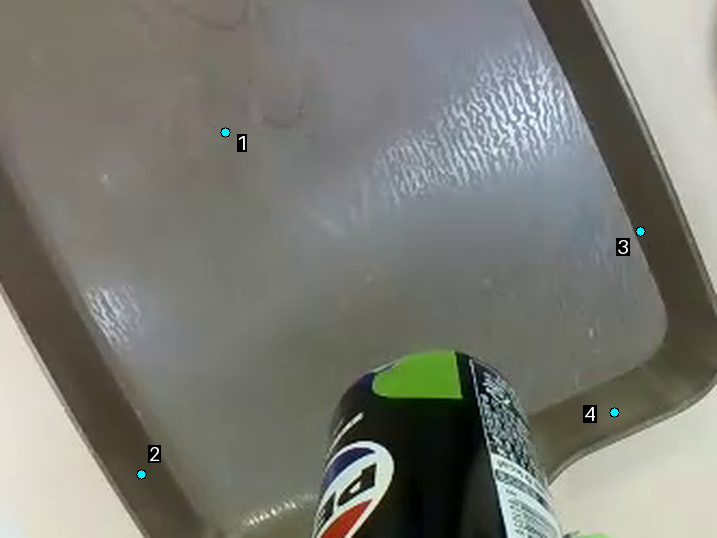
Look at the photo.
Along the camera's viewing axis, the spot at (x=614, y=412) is 33 centimetres out.
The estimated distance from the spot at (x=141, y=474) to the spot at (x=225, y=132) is 17 centimetres.
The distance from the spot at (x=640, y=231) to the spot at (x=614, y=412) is 8 centimetres.
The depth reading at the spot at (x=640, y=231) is 33 centimetres.
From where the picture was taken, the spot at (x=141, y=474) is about 36 centimetres away.
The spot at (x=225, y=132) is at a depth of 34 centimetres.
